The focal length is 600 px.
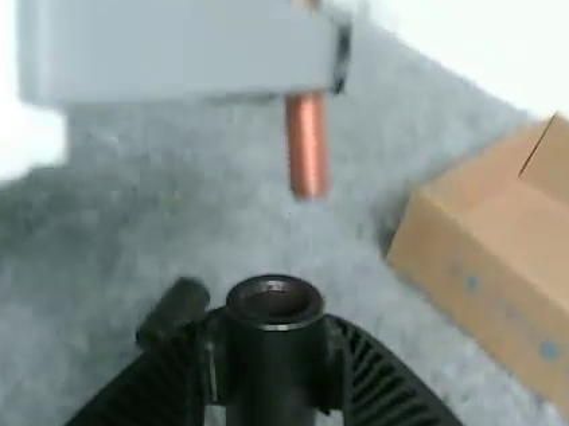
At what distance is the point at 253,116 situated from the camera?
40.1 centimetres

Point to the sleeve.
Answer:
[269,380]

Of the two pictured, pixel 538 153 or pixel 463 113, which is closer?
pixel 538 153

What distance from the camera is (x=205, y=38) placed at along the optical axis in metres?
0.088

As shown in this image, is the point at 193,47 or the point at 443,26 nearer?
the point at 193,47

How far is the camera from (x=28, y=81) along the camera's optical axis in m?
0.070

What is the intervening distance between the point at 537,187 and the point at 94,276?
0.922 ft

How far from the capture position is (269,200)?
0.339 metres

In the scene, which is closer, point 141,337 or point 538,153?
point 141,337

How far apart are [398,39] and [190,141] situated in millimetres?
253

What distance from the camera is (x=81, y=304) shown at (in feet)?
0.876

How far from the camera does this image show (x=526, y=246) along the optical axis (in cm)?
34.9

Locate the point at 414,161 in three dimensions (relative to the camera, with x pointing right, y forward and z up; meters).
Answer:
(0.086, 0.398, 0.034)

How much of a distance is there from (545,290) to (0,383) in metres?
0.220

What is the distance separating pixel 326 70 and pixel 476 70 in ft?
1.345

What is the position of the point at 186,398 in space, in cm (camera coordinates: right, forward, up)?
(-1.5, 9.4, -2.9)

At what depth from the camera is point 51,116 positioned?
0.075 metres

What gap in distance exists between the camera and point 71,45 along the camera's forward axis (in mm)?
71
